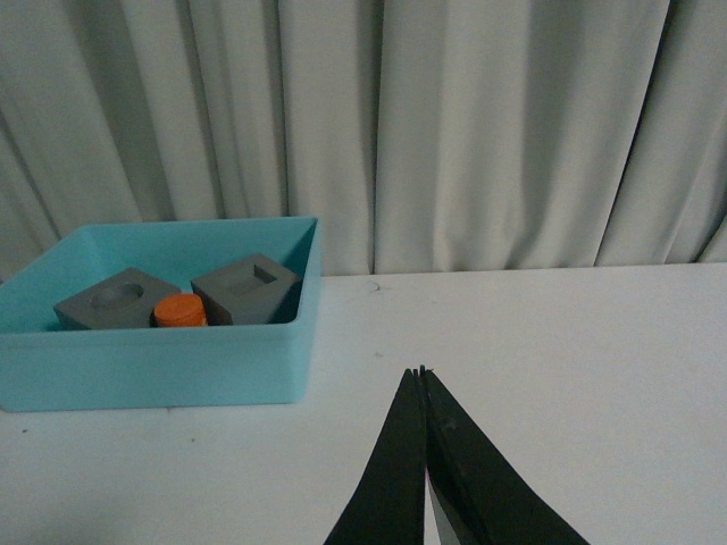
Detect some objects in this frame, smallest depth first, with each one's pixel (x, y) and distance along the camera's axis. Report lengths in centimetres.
- orange cylinder: [182, 309], 43.9 cm
- gray curtain: [459, 134], 53.7 cm

